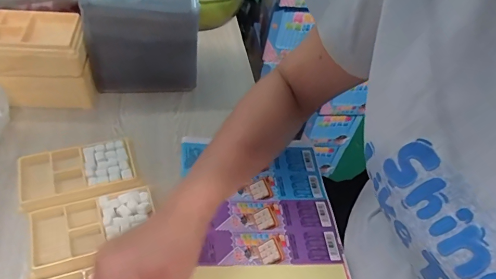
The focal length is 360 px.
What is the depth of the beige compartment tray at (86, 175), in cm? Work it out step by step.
Edge pixels: (18, 185), (134, 160)
Real span ≈ 13.8 cm
Span in the image = sqrt((134 - 18)^2 + (185 - 160)^2) = 119 px
Distance from the camera = focal length * real span / span in the image = 360 * 13.8 / 119 = 41.7 cm
